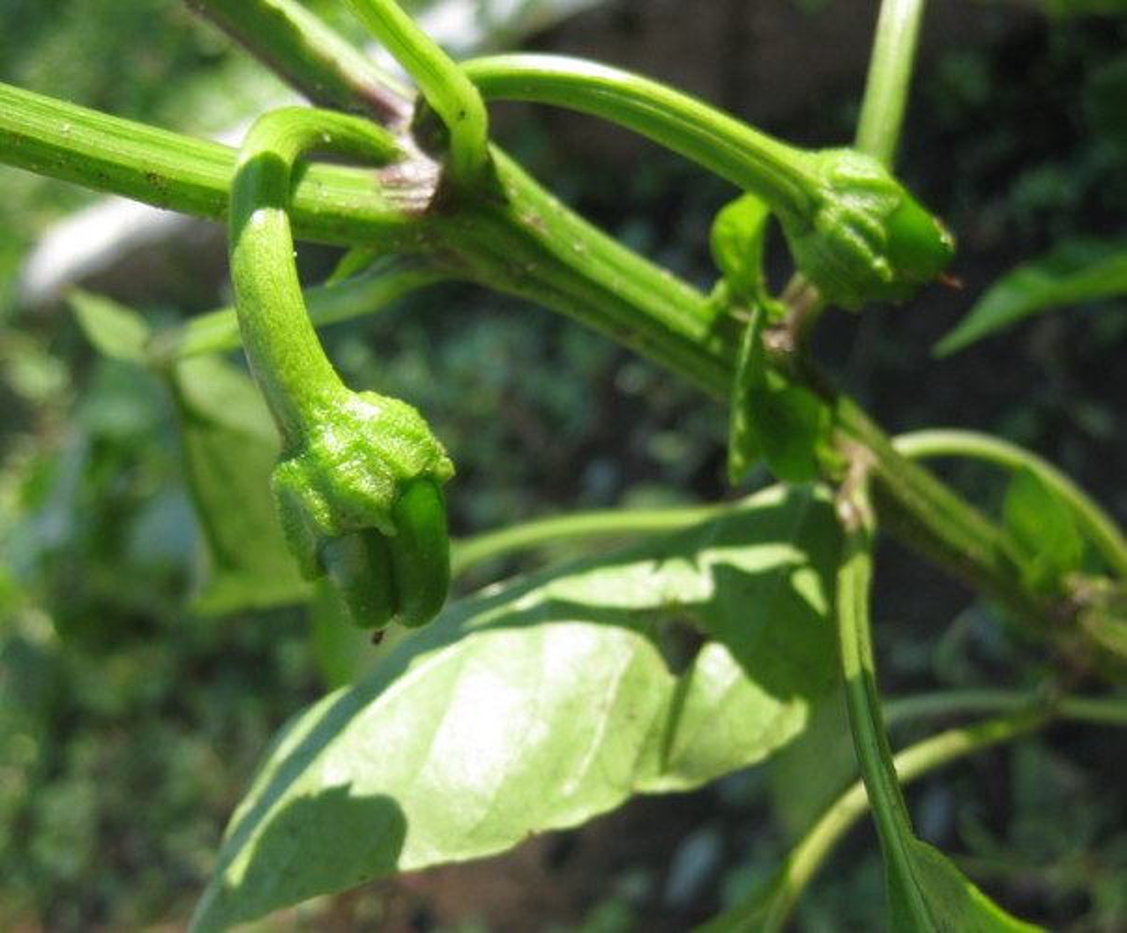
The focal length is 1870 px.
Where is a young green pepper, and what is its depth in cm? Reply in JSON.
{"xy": [318, 418], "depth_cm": 14.8}
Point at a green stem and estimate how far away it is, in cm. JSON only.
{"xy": [657, 122], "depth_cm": 16.7}
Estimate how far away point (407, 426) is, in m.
0.150
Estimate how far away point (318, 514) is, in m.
0.148
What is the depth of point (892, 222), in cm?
17.3
